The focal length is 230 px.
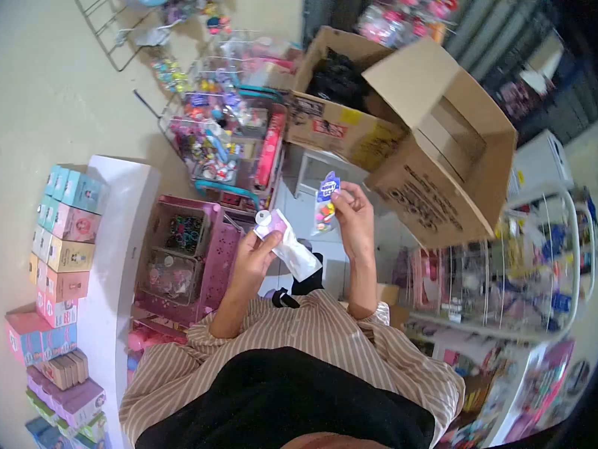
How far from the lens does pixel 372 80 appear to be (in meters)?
0.410

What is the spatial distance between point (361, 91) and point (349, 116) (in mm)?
241

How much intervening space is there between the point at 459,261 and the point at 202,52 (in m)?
1.112

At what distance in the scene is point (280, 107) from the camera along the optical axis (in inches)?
31.79

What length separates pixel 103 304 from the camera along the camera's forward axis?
246mm

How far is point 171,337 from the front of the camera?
42.6 centimetres

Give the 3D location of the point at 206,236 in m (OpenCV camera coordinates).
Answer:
(-0.204, 0.028, 0.483)

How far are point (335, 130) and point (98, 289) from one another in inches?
26.07

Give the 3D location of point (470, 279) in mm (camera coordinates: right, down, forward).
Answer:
(665, 209, 682)

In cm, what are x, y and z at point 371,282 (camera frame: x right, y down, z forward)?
(11.9, 9.4, 35.5)

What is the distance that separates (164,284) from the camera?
0.426 m

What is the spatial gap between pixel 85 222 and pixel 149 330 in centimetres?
33.4

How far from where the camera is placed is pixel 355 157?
0.721m

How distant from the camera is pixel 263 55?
32.29 inches

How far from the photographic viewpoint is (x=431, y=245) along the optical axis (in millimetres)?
648

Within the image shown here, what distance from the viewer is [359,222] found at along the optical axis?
0.330 metres
